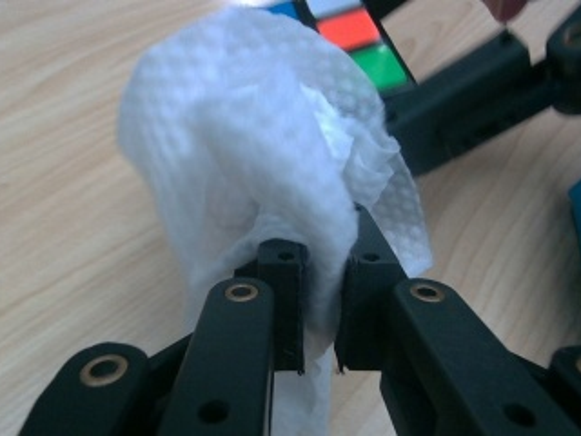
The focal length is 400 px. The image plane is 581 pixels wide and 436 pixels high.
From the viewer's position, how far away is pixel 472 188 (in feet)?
0.649

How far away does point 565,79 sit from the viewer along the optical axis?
81mm

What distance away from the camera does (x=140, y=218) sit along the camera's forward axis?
172 mm

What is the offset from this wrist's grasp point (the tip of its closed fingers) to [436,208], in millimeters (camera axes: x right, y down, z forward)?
(64, -12, 75)

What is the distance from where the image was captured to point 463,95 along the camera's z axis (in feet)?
0.286

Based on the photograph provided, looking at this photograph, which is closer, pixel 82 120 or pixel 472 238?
pixel 472 238

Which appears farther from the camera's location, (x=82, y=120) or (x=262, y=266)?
(x=82, y=120)

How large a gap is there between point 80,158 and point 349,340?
0.558 ft

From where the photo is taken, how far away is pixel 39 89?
8.65 inches

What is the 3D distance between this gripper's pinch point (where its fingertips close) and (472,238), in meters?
0.101

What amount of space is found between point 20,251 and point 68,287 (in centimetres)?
2.9

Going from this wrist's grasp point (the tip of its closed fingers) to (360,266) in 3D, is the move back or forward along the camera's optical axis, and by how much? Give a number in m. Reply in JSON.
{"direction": "back", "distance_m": 0.039}

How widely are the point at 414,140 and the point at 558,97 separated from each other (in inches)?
1.17

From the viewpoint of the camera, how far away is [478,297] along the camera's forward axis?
0.162 meters

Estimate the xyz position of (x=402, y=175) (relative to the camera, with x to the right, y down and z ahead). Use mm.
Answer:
(26, -10, 94)

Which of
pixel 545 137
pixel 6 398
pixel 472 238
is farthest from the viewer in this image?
pixel 545 137

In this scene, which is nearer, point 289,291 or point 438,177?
point 289,291

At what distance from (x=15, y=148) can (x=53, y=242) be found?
6.7 centimetres

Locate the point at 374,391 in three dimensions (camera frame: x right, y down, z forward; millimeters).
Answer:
(29, 60, 137)

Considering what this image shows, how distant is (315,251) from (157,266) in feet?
0.324

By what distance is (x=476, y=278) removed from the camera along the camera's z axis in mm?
167

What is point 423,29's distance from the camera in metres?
0.286

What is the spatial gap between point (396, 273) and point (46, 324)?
132mm

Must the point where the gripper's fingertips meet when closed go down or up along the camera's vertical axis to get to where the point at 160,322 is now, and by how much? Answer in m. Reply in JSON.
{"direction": "down", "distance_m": 0.031}

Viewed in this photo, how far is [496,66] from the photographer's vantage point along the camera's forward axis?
0.272 feet

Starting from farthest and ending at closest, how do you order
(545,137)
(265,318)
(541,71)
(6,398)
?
(545,137) → (6,398) → (541,71) → (265,318)

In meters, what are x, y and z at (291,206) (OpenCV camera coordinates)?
(0.000, -0.002, 0.078)
